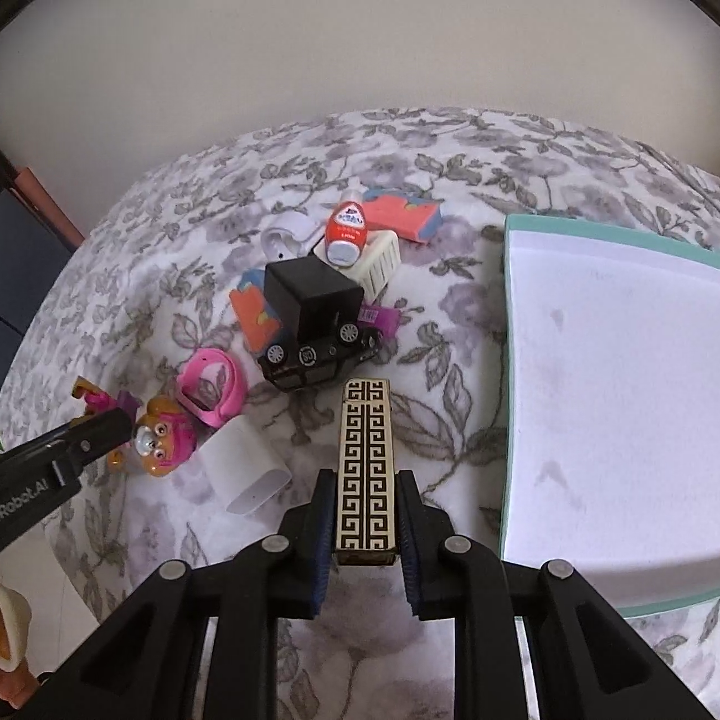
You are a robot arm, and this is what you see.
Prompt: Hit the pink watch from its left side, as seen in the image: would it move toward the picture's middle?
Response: Yes

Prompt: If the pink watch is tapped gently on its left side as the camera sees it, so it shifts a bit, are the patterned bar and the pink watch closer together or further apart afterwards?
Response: Closer together

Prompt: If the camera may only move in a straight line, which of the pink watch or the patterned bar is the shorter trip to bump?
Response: The patterned bar

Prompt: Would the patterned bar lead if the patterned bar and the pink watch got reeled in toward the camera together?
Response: Yes

